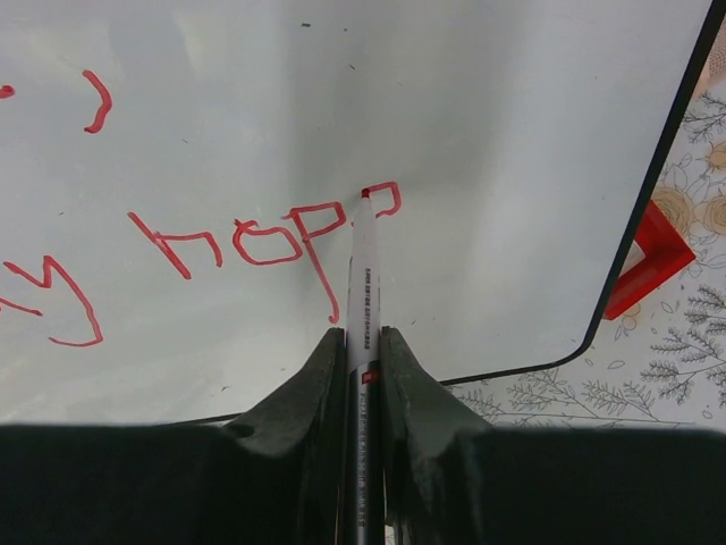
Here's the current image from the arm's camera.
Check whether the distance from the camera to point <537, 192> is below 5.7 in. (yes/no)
No
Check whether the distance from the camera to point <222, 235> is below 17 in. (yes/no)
Yes
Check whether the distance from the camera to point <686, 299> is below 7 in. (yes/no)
No
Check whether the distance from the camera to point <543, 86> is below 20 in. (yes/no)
Yes
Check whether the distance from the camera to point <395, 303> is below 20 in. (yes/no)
Yes
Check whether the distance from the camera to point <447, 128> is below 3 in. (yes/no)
No
